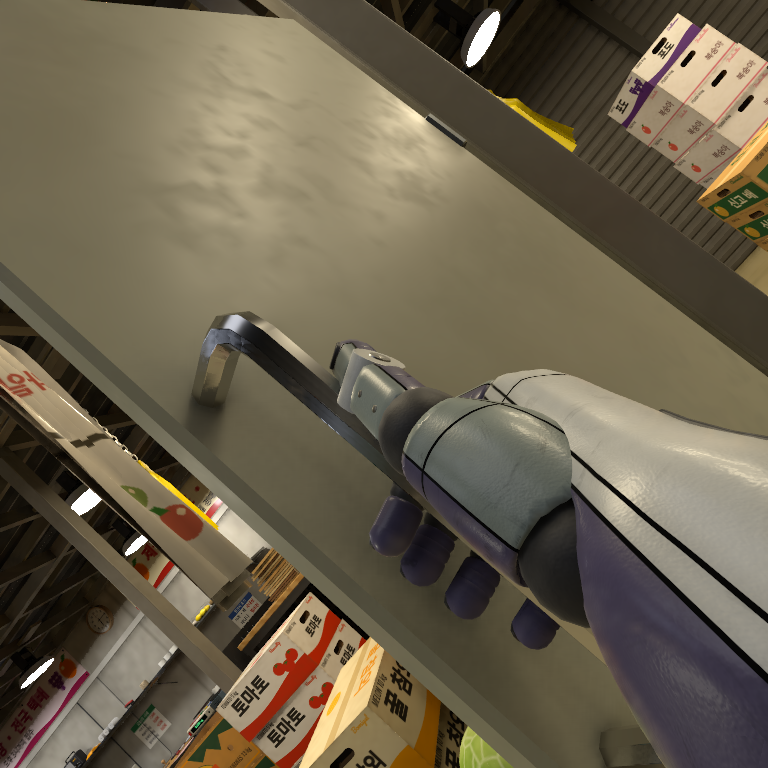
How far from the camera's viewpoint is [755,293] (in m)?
0.629

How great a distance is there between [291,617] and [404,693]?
72.9 centimetres

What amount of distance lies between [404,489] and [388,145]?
36.2 cm

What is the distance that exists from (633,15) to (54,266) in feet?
16.252

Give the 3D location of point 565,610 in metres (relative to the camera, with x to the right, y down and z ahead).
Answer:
(0.029, 0.036, 0.076)

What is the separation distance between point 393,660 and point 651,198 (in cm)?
392.0

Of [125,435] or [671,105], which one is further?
[125,435]

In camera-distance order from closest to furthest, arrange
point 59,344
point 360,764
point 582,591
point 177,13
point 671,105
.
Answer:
point 582,591 < point 59,344 < point 177,13 < point 360,764 < point 671,105

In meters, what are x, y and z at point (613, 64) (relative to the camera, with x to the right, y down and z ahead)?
(1.801, -2.507, 3.767)

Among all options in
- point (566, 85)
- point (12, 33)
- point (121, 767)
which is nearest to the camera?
point (12, 33)

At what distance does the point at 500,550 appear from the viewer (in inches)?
3.27

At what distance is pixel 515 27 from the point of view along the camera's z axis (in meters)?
3.822

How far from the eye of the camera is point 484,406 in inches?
3.93

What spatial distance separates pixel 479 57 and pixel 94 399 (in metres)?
3.092

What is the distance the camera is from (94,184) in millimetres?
238

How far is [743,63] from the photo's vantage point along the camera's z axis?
2086mm

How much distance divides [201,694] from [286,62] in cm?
592.6

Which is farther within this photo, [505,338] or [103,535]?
[103,535]

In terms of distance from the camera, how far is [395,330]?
26.6 cm

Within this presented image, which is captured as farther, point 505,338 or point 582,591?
point 505,338

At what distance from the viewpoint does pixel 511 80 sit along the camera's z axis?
3922 mm

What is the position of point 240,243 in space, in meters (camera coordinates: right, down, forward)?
(-0.077, -0.075, 0.257)

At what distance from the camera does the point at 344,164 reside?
363 mm
